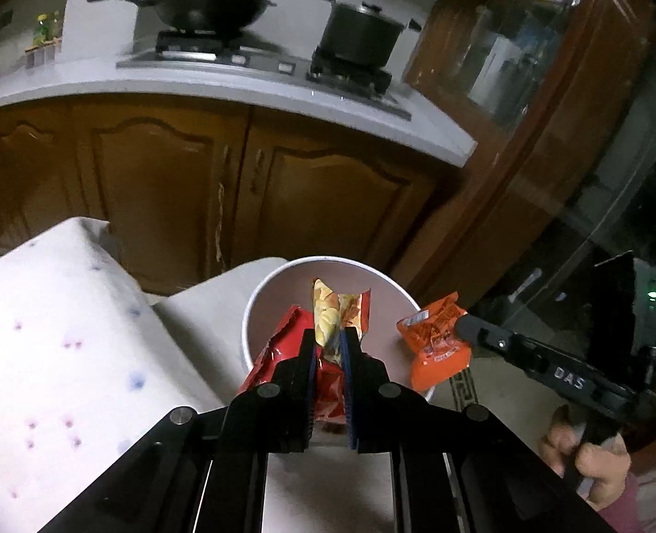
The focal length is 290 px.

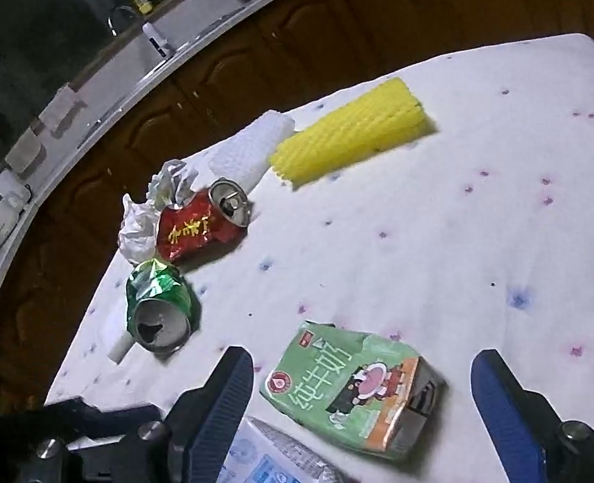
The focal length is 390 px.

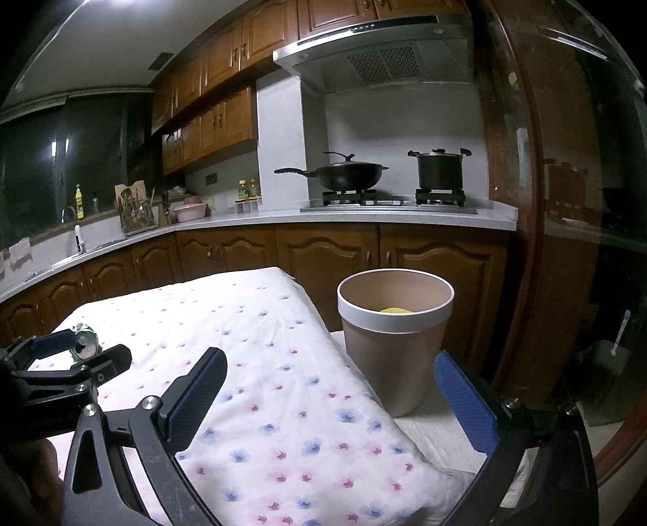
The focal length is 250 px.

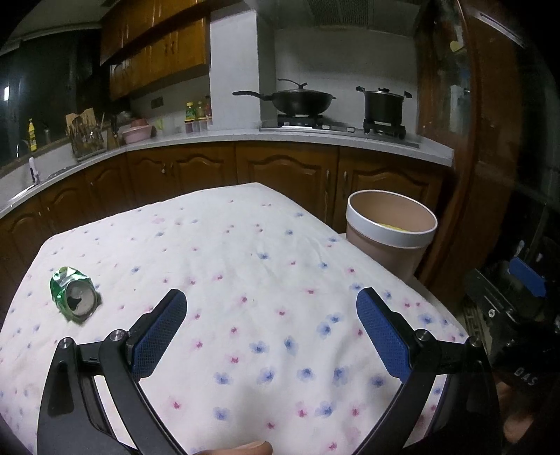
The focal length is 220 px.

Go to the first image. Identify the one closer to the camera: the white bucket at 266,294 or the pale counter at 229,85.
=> The white bucket.
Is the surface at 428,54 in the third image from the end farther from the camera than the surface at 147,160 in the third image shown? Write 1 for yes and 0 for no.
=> 0
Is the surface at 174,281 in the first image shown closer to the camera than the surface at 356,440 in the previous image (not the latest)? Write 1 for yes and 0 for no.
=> 0
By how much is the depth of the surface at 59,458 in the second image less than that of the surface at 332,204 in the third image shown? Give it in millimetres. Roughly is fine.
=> 1065mm.
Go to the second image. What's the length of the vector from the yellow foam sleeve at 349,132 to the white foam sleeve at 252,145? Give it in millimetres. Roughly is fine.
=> Roughly 145mm.
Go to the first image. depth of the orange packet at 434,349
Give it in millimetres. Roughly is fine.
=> Roughly 198mm.
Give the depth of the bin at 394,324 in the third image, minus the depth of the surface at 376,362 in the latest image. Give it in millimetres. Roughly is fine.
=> 174mm.
